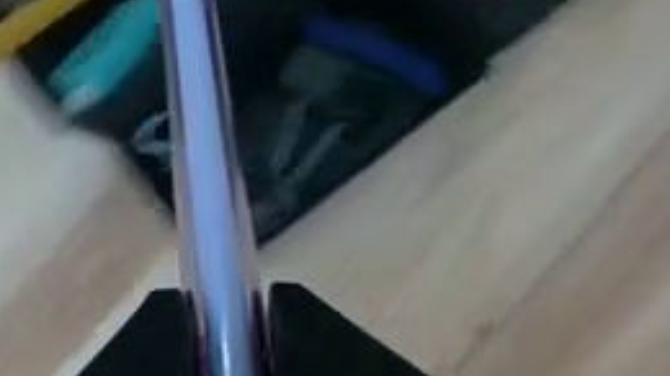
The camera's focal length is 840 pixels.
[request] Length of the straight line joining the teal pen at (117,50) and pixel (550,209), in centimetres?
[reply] 15.9 cm
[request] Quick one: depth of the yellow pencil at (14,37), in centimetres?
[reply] 18.3 cm
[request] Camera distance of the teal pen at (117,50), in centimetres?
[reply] 19.6 cm
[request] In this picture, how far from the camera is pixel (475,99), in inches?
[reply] 11.5 in
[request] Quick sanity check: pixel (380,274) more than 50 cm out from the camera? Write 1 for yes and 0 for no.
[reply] 0
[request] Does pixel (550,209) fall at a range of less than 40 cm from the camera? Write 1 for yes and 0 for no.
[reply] 1
